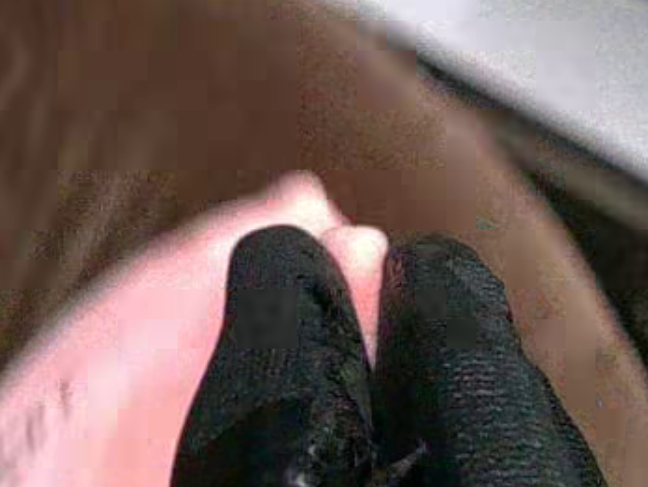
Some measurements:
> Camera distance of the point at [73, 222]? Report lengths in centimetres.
45.5 cm
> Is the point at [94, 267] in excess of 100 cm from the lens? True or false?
False
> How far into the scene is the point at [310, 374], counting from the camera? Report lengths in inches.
2.6 in
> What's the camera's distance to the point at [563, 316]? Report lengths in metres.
0.421 m
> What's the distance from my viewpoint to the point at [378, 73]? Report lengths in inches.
18.8 in
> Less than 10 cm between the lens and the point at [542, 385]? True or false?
True
